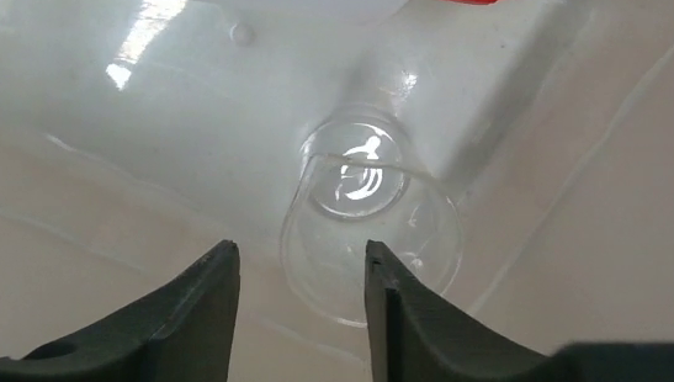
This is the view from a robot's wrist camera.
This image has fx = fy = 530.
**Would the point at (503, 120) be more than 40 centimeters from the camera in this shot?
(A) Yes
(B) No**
(B) No

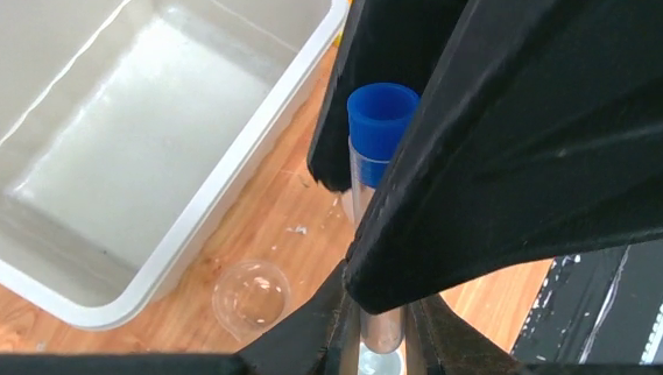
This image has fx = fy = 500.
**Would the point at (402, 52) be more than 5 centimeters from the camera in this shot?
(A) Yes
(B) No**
(A) Yes

